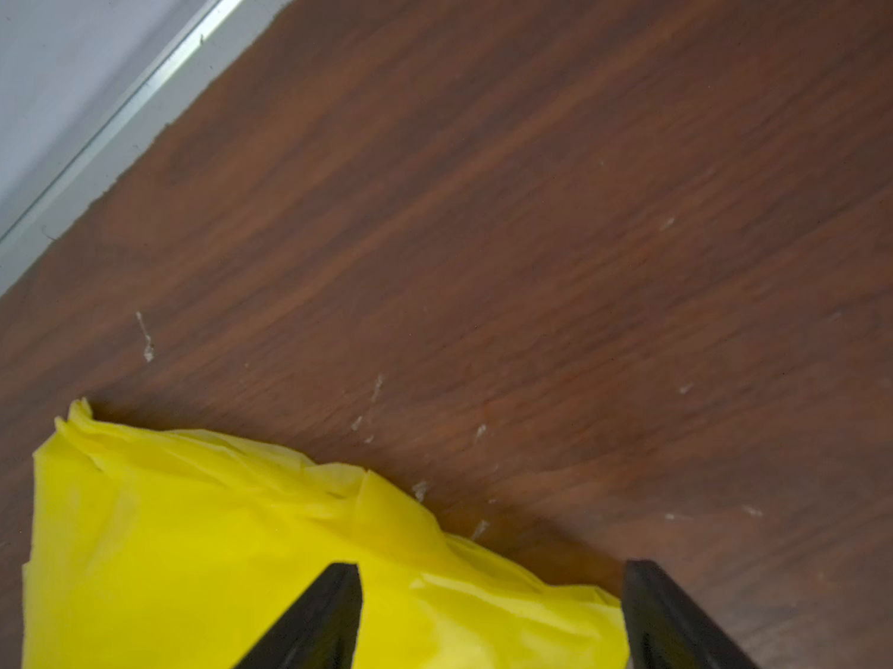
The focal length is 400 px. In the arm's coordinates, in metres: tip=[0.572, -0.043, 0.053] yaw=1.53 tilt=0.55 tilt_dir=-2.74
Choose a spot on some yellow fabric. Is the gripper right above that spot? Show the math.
Yellow fabric: at (188, 528)
Spot straight below the gripper: (509, 537)
Error right in the image ~ -0.117 m
Error up in the image ~ -0.006 m (measured parallel to the ground, though from here the point appears above the landing spot)
Image right, in the arm's axes = (cos(yaw), sin(yaw)) = (cos(1.53), sin(1.53)) = (0.041, 0.999)
Image up, in the arm's axes = (-sin(yaw), cos(yaw)) = (-0.999, 0.041)
Move = error right * image right + error up * image up = -0.117 * (0.041, 0.999) + (-0.006) * (-0.999, 0.041) = (0.001, -0.117) m
Goal = tip + move = (0.572, -0.043) + (0.001, -0.117) = (0.573, -0.160) m
Length of the move = sqrt(0.001**2 + (-0.117)**2) = 0.117 m
Lined up (within 0.02 m)? 0.117 >= 0.02, so no
